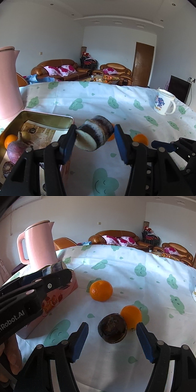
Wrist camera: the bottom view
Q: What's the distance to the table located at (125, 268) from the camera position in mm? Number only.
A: 309
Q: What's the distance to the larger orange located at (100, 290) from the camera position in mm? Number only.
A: 173
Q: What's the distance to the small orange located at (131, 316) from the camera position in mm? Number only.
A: 134
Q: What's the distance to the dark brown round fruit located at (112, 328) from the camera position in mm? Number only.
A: 110
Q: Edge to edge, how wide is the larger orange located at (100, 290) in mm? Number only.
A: 48
